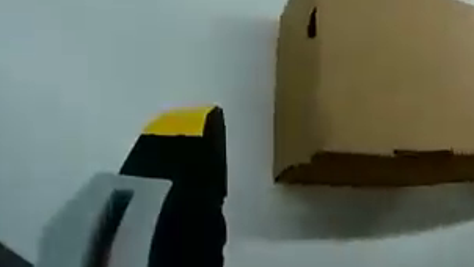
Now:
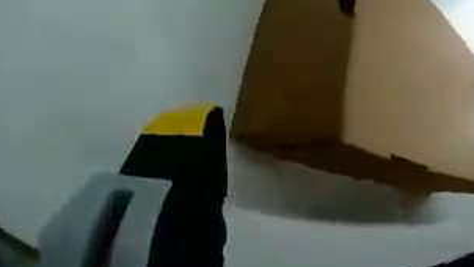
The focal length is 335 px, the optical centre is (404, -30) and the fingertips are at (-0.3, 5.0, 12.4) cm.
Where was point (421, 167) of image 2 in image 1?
[445, 153]
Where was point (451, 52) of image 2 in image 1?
[473, 29]
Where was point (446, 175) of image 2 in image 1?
out of view
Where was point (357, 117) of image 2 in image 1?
[341, 125]
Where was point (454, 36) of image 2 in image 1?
out of view
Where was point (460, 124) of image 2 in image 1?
out of view
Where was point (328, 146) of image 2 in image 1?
[331, 160]
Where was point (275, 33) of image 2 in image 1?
[282, 77]
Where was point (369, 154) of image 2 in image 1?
[372, 157]
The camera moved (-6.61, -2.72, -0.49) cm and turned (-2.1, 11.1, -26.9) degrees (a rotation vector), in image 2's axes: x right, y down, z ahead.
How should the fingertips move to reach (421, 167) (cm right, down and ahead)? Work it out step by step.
In image 1: (445, 153)
Lens distortion: large, but it mostly cancels out here
Without the rotation = (445, 153) rotated by (2.1, -11.1, 26.9) degrees = (298, 125)
Disparity in x = 298 − 421 = -123 px
Pixels from centre = 298 − 404 = -106 px
Depth = (focal length × move right − pixels from centre × move ahead) / disparity = (335 × (-6.61) − (-106) × (-0.49)) / (-123) = (-2214.35 − 51.94) / (-123) = -2266.29 / (-123) = 18.4 cm
Right of the camera ≈ 1.0 cm
Down from the camera ≈ 12.4 cm
Offset = (right, down, depth) − fingertips = (1.0, 12.4, 18.4) − (-0.3, 5.0, 12.4) = (1.3, 7.4, 6.0) cm
Between the fingers? no
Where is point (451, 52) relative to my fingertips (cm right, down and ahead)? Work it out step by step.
In image 1: (473, 29)
Lens distortion: small
Without the rotation = (473, 29) rotated by (2.1, -11.1, 26.9) degrees = (379, 26)
Disparity in x = 379 − 451 = -72 px
Pixels from centre = 379 − 404 = -25 px
Depth = (focal length × move right − pixels from centre × move ahead) / disparity = (335 × (-6.61) − (-25) × (-0.49)) / (-72) = (-2214.35 − 12.25) / (-72) = -2226.6 / (-72) = 30.9 cm
Right of the camera ≈ 4.4 cm
Down from the camera ≈ 7.8 cm
Offset = (right, down, depth) − fingertips = (4.4, 7.8, 30.9) − (-0.3, 5.0, 12.4) = (4.7, 2.8, 18.5) cm
Between the fingers? no
